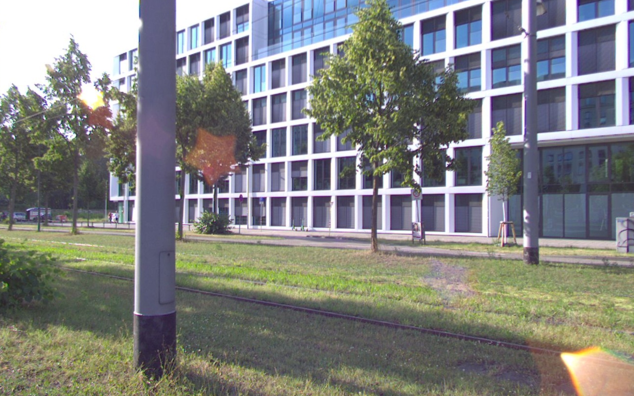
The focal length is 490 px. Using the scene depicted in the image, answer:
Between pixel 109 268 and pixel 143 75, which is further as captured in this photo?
pixel 109 268

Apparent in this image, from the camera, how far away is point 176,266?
1183 cm

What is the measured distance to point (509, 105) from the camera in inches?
1425

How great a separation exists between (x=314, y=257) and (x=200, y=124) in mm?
9730

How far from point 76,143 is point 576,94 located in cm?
3119

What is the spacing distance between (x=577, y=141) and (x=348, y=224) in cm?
1836

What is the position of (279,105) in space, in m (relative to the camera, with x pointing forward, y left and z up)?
(49.26, 3.87, 9.04)

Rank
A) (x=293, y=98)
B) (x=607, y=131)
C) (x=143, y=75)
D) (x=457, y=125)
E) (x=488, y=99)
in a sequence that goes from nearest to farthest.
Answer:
1. (x=143, y=75)
2. (x=457, y=125)
3. (x=607, y=131)
4. (x=488, y=99)
5. (x=293, y=98)

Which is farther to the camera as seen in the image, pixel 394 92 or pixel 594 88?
pixel 594 88

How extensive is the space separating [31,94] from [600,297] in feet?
95.1

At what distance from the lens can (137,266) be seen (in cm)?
1177

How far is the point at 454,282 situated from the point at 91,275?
25.1 feet

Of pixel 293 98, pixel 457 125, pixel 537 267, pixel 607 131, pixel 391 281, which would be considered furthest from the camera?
pixel 293 98

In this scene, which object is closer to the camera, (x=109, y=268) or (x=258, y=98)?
(x=109, y=268)

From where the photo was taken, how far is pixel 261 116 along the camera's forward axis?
50533 mm

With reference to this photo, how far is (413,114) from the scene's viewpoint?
13551 mm

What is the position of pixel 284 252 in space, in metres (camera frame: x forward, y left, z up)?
(16.26, 1.12, -1.78)

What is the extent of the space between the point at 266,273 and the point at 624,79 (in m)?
30.6

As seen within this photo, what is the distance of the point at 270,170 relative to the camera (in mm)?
49720

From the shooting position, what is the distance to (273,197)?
49038 millimetres

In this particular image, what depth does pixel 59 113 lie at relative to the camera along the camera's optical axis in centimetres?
2601

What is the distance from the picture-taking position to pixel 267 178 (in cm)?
4965

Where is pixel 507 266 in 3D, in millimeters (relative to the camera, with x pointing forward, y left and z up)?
(12460, -4601, -1632)
